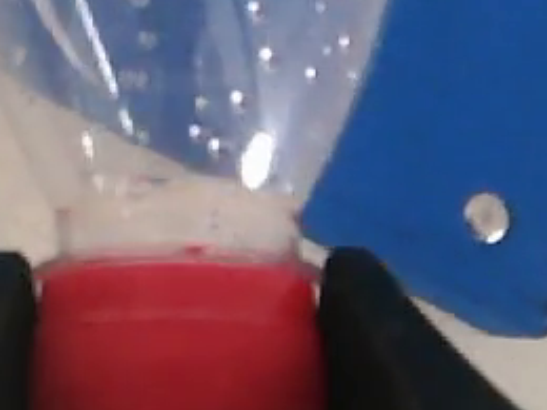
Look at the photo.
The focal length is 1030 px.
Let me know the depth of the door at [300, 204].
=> I can't find the door in this picture.
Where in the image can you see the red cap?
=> [175, 358]
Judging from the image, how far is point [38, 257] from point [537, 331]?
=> 9.0 centimeters.
